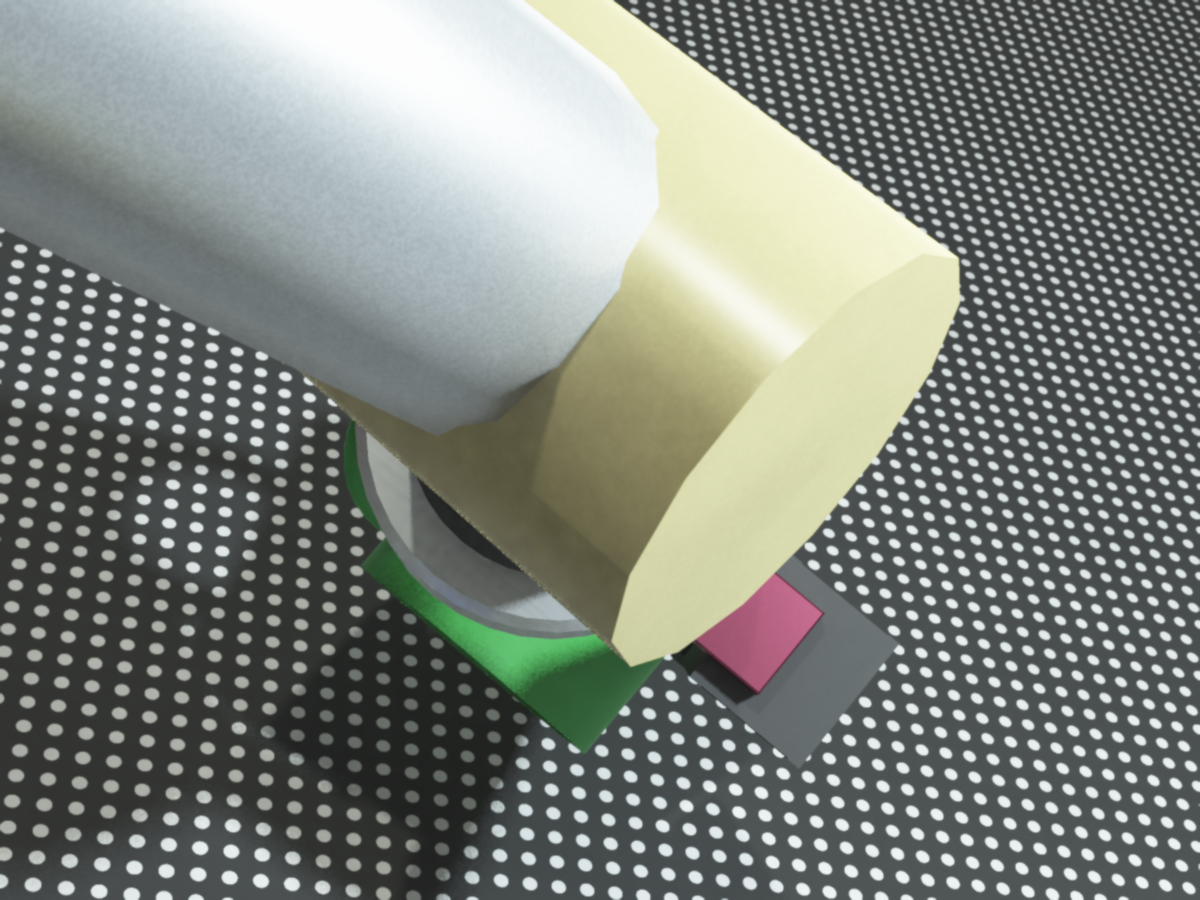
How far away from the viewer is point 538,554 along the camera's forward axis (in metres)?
0.255

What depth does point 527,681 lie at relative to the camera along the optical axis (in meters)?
0.517

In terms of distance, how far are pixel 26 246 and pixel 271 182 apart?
20.60 inches

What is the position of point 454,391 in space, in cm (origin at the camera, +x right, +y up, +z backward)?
(-1.7, 0.7, -24.0)

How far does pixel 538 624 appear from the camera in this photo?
39.5cm

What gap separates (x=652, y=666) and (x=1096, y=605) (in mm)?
246

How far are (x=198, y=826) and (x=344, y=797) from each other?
42 mm

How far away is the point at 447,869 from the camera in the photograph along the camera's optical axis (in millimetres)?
568

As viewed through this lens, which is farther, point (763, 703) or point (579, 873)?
point (579, 873)

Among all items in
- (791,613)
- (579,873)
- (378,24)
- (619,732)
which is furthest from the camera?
(619,732)

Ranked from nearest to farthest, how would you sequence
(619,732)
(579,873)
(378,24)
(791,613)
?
(378,24) < (791,613) < (579,873) < (619,732)

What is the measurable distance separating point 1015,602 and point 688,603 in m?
0.470

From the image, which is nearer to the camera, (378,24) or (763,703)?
(378,24)

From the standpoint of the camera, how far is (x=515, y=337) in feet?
0.769

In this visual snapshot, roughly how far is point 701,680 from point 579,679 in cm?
8.8

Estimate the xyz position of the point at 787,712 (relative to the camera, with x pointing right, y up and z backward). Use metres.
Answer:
(0.040, -0.056, -0.441)

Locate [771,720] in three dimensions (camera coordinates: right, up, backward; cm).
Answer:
(3.7, -5.8, -44.0)

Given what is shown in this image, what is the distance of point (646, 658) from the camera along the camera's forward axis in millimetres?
271

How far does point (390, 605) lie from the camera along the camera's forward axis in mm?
631

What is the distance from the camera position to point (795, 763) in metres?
0.439

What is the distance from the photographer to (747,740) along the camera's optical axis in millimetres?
635

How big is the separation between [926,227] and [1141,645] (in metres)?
0.228
